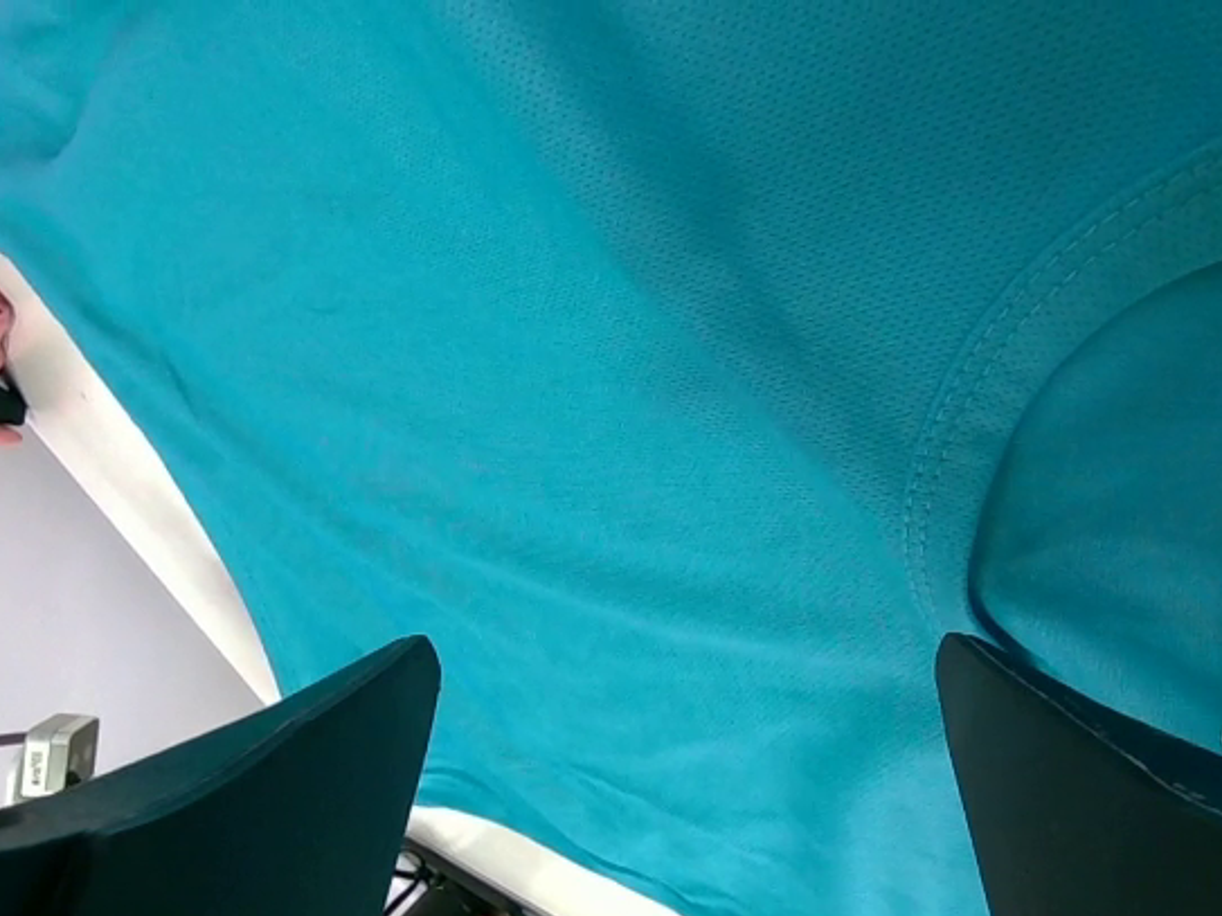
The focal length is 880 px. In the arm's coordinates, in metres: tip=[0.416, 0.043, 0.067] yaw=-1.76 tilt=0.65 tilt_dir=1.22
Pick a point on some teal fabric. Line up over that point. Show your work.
Teal fabric: pixel (601, 343)
Where the gripper would land: (853, 476)
Error right in the picture ≈ -0.067 m
Error up in the picture ≈ 0.009 m
Picture right, in the arm's axes = (cos(yaw), sin(yaw)) = (cos(-1.76), sin(-1.76)) = (-0.188, -0.982)
Picture up, in the arm's axes = (-sin(yaw), cos(yaw)) = (0.982, -0.188)
Move = error right × picture right + error up × picture up = -0.067 × (-0.188, -0.982) + 0.009 × (0.982, -0.188) = (0.021, 0.064) m
Target = tip + move = (0.416, 0.043) + (0.021, 0.064) = (0.437, 0.107) m
Length of the move = √(0.021² + 0.064²) = 0.067 m
Already lined up (within 0.02 m)? 0.067 ≥ 0.02, so no
